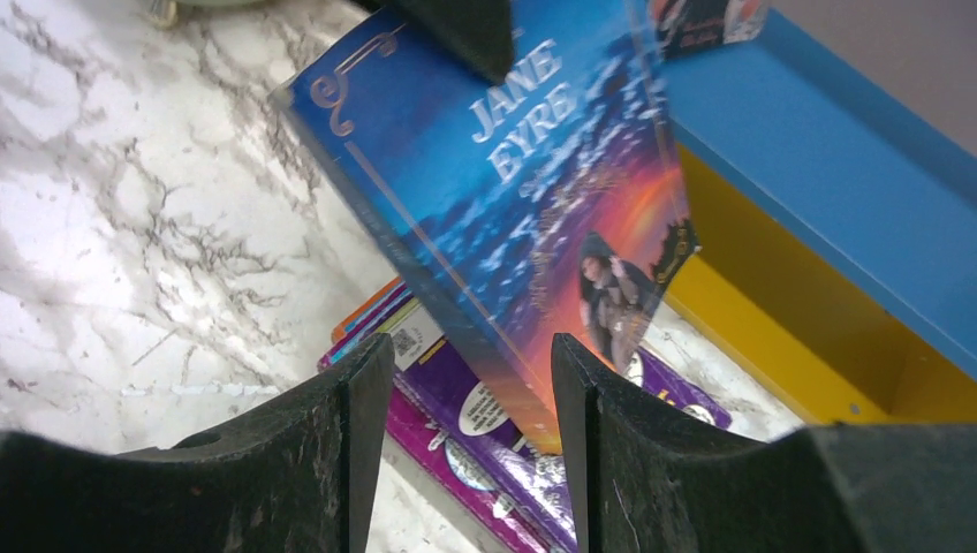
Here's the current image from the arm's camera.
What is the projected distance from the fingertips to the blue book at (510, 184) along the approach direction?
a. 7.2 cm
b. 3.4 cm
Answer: a
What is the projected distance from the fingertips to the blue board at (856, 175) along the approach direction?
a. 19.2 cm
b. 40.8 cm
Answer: a
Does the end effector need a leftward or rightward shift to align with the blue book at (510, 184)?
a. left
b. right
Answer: b
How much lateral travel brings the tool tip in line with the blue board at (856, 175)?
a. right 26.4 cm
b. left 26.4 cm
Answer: a
